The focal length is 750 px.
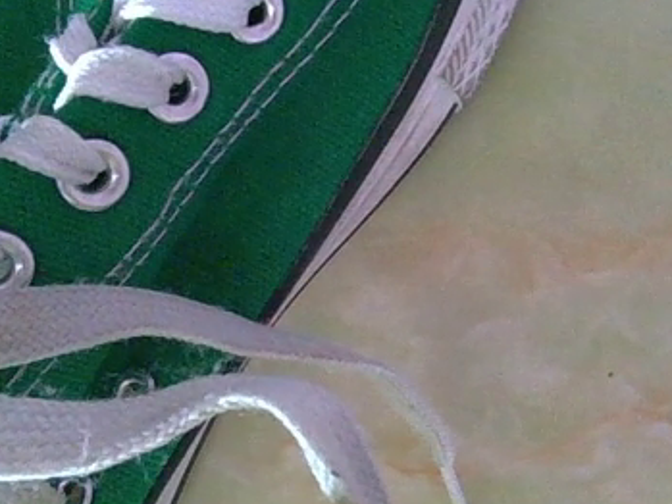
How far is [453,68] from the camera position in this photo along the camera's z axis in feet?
0.41

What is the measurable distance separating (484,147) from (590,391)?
0.05 m

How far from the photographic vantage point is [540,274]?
5.51 inches

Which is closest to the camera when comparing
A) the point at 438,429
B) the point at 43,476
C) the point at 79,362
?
the point at 43,476

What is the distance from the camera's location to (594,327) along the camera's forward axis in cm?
13.8

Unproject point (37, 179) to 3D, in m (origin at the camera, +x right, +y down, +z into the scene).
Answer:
(-0.039, -0.009, 0.099)

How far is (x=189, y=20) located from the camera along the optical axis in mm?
105

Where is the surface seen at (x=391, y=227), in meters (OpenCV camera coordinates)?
(0.011, -0.005, 0.144)

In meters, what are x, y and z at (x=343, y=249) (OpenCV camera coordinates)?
(0.002, -0.001, 0.145)

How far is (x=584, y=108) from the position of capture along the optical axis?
0.14m

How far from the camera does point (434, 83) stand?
122mm

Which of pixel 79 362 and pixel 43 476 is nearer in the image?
pixel 43 476

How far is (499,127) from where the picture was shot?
0.473ft

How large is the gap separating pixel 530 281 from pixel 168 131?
2.85 inches

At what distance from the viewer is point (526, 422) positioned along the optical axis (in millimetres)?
137

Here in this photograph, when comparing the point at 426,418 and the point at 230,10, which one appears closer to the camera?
the point at 230,10

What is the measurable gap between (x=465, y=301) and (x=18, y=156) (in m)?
0.08

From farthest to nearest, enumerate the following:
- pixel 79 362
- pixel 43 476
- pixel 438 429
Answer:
pixel 438 429 → pixel 79 362 → pixel 43 476

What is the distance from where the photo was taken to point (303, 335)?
14.1 centimetres

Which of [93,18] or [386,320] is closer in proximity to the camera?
[93,18]

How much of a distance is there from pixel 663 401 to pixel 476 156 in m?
0.06

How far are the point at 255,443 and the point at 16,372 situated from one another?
5.5 cm
